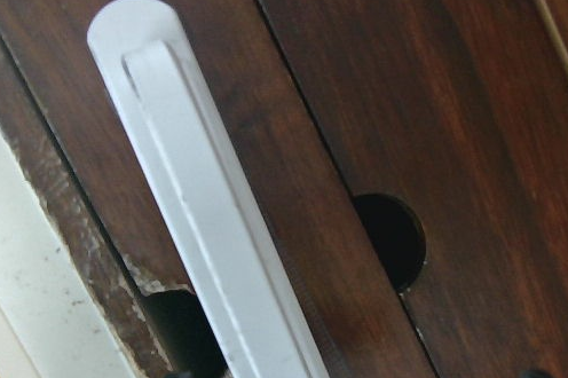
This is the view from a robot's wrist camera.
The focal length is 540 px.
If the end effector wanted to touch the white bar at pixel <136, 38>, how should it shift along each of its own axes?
Left by 66mm, up by 97mm and forward by 23mm
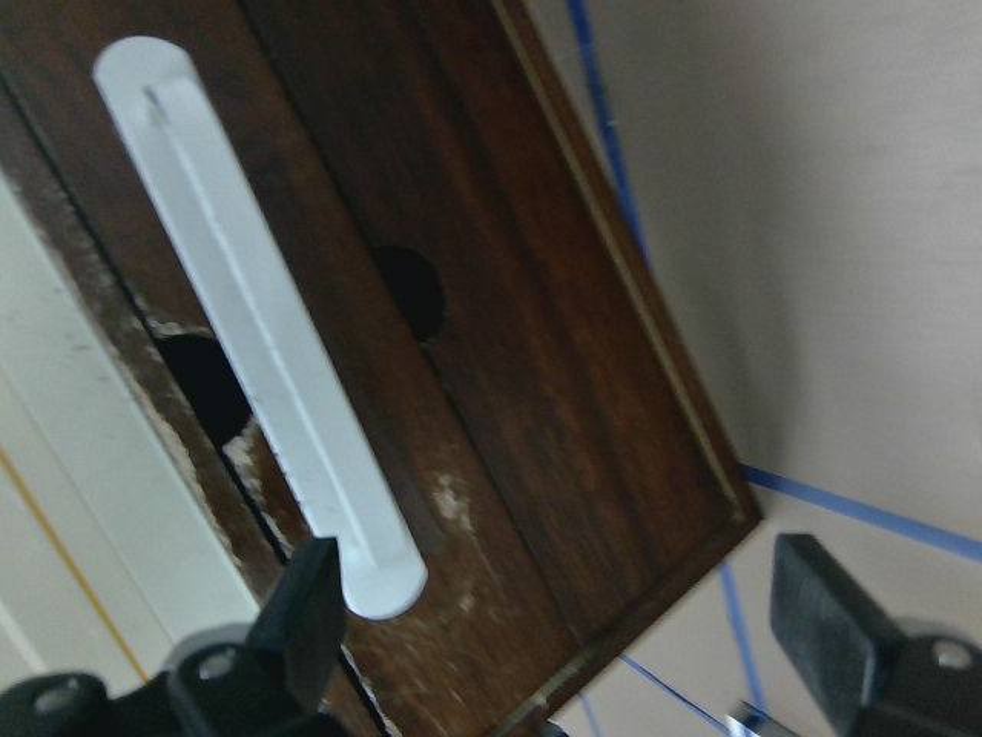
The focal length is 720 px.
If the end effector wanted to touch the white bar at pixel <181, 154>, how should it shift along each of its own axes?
Left by 110mm, up by 89mm and forward by 74mm
